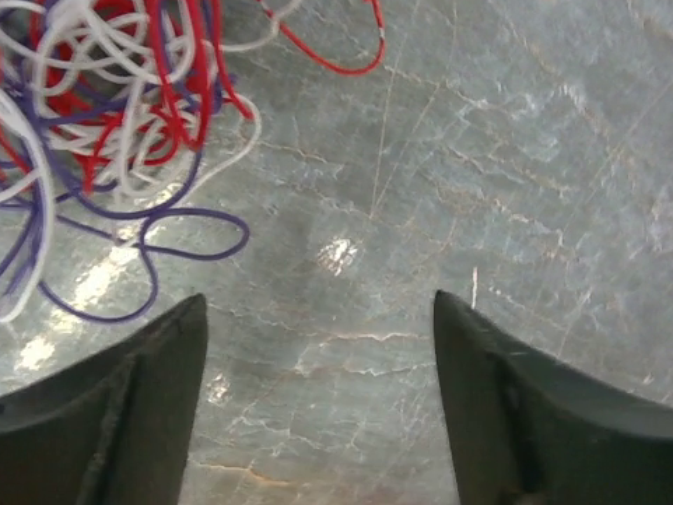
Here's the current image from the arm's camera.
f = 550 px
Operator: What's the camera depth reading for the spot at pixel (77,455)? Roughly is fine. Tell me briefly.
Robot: Close to 3 inches.
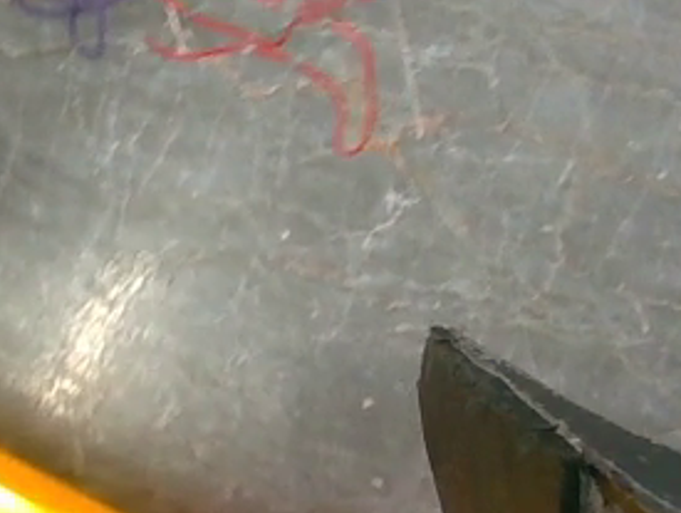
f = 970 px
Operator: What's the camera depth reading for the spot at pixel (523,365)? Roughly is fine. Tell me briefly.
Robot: Close to 13 inches.
